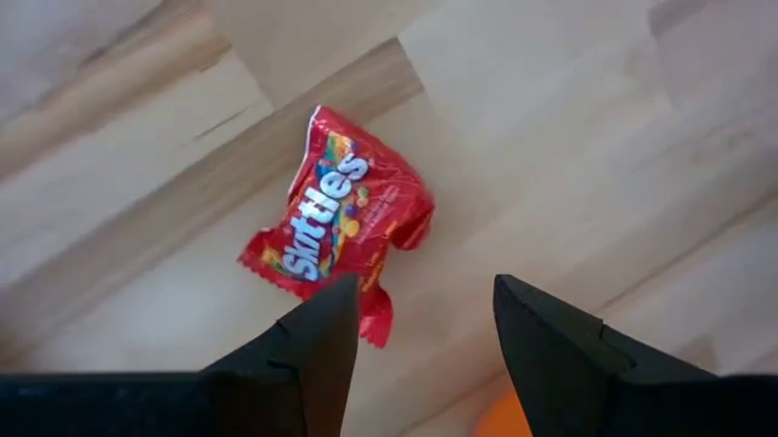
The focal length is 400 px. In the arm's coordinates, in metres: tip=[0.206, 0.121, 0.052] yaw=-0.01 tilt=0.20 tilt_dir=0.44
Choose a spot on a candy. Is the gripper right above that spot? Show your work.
Candy: pixel (344, 226)
Where the gripper would land: (402, 249)
Offset right in the image ≈ -0.020 m
Offset up in the image ≈ 0.010 m
Image right, in the arm's axes = (cos(yaw), sin(yaw)) = (cos(-0.01), sin(-0.01)) = (1.000, -0.010)
Image up, in the arm's axes = (-sin(yaw), cos(yaw)) = (0.010, 1.000)
Move = offset right × image right + offset up × image up = -0.020 × (1.000, -0.010) + 0.010 × (0.010, 1.000) = (-0.020, 0.010) m
Target = tip + move = (0.206, 0.121) + (-0.020, 0.010) = (0.186, 0.131) m
Length of the move = √((-0.020)² + 0.010²) = 0.022 m
Lined up (within 0.02 m)? 0.022 ≥ 0.02, so no
